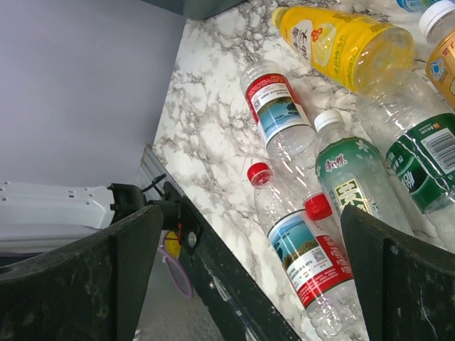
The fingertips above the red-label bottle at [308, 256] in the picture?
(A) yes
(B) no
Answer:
A
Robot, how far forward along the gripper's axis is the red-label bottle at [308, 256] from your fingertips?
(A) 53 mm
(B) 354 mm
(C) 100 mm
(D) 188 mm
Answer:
A
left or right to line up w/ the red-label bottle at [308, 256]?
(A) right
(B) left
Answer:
A
